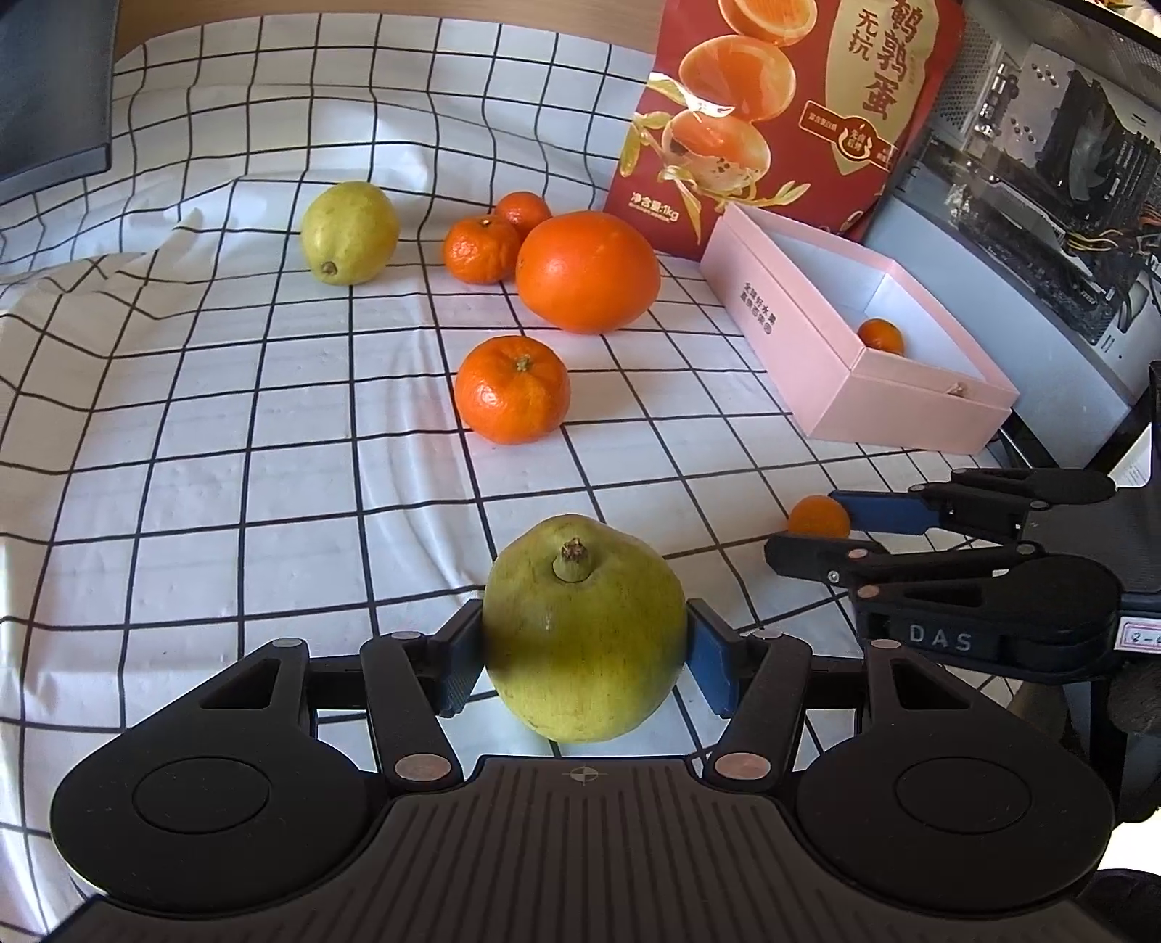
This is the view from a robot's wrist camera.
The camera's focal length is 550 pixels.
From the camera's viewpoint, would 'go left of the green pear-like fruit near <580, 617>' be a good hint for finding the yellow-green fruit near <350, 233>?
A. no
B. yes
B
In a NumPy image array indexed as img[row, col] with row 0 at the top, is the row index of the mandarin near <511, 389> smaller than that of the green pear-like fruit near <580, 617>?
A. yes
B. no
A
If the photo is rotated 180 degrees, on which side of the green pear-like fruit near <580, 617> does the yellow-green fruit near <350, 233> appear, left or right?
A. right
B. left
A
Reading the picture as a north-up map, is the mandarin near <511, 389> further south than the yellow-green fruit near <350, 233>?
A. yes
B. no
A
